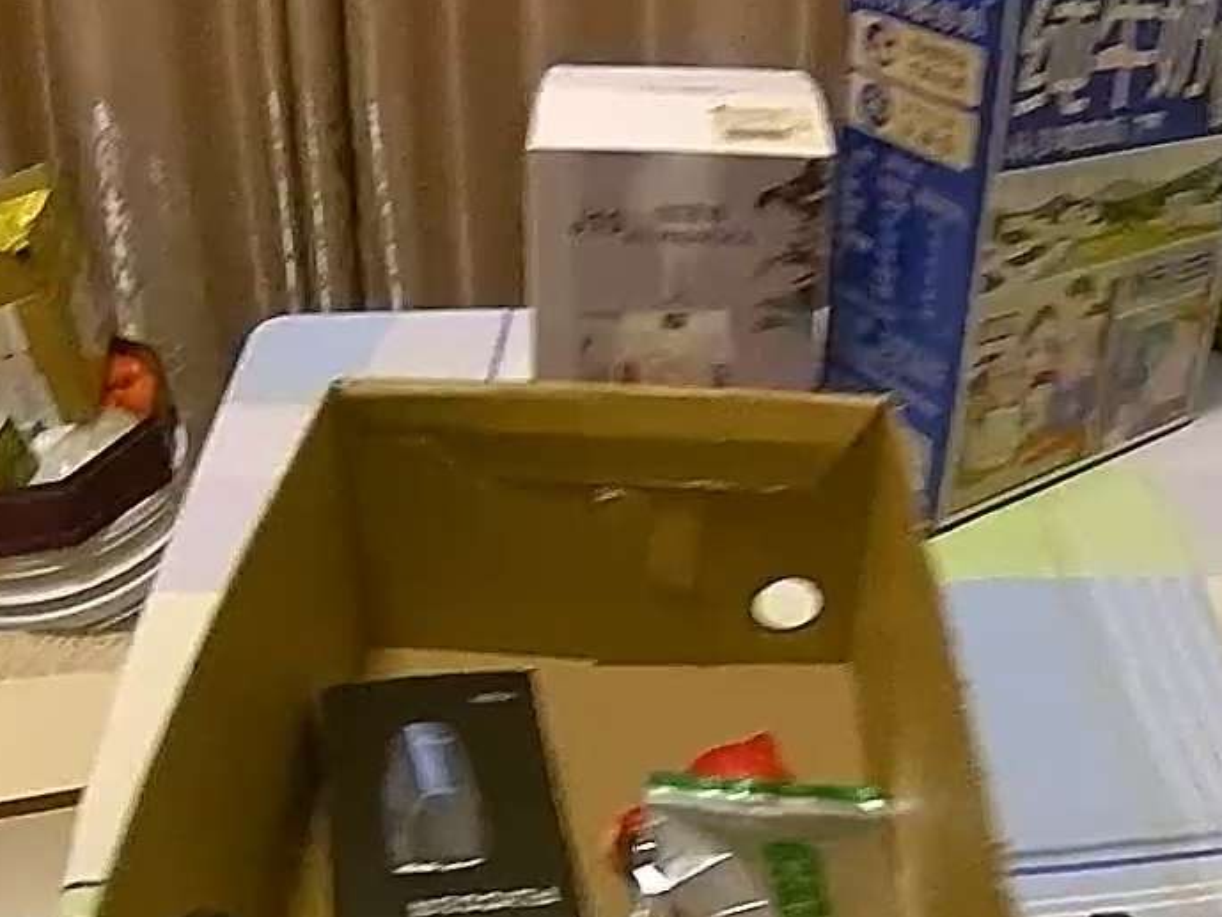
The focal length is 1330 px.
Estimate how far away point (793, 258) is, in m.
0.591
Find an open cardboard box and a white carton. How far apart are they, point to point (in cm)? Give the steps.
Open cardboard box: at (593, 478), depth ~ 50.7 cm
White carton: at (681, 229), depth ~ 58.0 cm
Difference in the image plane ~ 12.5 cm
Depth difference = 58.0 - 50.7 = 7.3 cm
Total distance = sqrt(difference in the image plane**2 + depth difference**2) = sqrt(12.5**2 + 7.3**2) = 14.5 cm
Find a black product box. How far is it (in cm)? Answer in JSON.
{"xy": [460, 850], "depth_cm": 41.7}
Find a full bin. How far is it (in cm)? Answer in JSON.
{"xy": [25, 478], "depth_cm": 108.5}
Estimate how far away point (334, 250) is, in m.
1.644
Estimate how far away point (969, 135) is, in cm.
52.5
